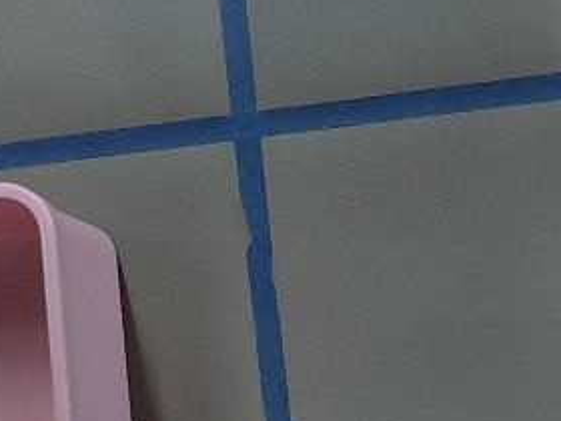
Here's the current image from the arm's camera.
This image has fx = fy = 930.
real distance the spot at (453,161) to the spot at (423,379) (centimeters):
8
farther item, the spot at (321,289) vs the spot at (87,285):
spot at (321,289)
range the spot at (197,229) to the spot at (183,89) (centimeters):
5
distance from camera to the spot at (183,89) (centimeters):
36
